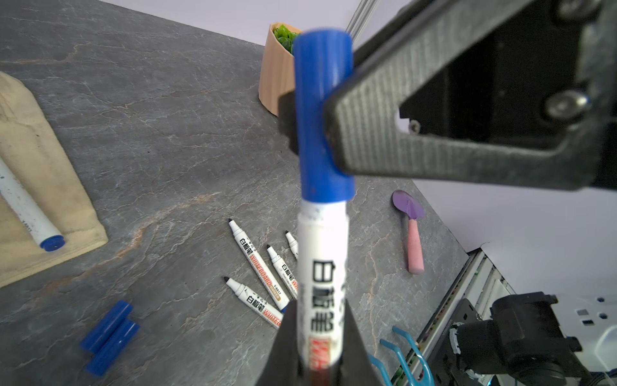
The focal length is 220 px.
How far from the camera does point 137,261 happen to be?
0.214 metres

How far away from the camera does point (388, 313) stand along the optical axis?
0.325 meters

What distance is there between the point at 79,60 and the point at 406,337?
57.3cm

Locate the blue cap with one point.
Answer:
(317,114)

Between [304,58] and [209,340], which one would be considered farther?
[209,340]

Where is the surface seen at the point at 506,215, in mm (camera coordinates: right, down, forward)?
(475, 59, 530)

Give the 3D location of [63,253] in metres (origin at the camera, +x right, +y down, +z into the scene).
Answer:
(-0.214, 0.051, 0.185)

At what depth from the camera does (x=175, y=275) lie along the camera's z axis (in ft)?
0.730

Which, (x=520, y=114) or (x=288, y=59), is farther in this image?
(x=288, y=59)

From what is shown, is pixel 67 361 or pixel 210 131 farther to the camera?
pixel 210 131

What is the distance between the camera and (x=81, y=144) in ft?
0.802

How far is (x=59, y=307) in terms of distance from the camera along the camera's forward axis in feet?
0.572

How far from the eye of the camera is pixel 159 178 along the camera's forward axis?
26.7 centimetres

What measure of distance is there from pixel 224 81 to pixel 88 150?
254 millimetres

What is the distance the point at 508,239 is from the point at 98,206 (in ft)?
2.566

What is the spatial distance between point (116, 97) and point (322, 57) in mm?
381

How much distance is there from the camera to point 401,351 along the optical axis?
0.302m

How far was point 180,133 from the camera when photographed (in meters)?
0.315
